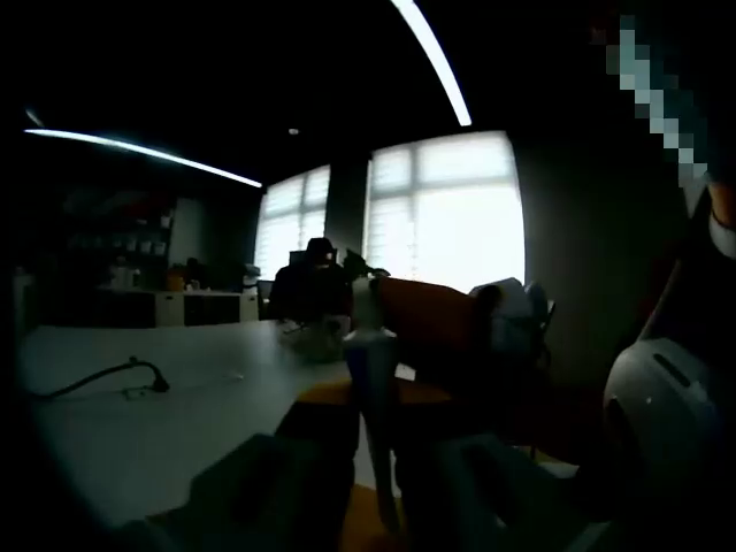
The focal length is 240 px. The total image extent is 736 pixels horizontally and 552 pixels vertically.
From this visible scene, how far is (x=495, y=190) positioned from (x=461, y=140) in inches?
29.99

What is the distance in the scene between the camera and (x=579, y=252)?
5.499ft

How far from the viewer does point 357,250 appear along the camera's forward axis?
301.3cm

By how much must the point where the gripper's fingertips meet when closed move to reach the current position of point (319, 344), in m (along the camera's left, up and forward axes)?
(0.173, -0.172, 0.595)

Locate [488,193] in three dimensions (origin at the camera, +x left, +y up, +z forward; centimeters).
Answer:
(-119.1, 84.0, 224.8)

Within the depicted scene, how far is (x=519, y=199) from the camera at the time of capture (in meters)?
2.065

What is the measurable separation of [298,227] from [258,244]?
3.978ft

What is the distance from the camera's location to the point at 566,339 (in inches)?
66.51

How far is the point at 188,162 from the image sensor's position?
8.525 ft

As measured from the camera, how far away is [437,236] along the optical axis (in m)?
2.526

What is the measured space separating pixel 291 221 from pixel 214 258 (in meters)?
2.269

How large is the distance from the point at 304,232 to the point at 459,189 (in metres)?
2.340

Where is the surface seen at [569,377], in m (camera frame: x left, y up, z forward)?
(-1.893, -1.014, 1.602)

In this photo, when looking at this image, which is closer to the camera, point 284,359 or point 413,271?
point 284,359

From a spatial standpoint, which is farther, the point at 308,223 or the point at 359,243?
the point at 308,223

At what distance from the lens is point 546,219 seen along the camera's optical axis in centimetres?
188.8

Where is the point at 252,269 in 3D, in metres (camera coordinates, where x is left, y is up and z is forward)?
(1.827, 0.057, 3.263)

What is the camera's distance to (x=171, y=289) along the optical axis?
82.56 inches

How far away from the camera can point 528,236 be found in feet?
6.551

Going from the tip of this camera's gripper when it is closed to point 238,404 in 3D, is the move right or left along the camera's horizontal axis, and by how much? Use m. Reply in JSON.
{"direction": "left", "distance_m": 0.256}

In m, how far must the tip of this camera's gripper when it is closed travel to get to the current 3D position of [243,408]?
0.379

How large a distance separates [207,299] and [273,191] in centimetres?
244.6

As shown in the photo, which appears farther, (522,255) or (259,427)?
(522,255)

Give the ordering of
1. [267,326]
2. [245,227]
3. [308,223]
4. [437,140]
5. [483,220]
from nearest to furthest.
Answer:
[267,326] → [483,220] → [437,140] → [308,223] → [245,227]

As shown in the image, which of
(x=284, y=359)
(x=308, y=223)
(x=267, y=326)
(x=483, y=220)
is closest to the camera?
(x=284, y=359)

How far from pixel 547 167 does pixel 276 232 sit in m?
4.128

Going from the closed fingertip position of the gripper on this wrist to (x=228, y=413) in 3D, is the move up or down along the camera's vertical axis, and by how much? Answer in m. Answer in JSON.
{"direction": "down", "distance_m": 0.195}
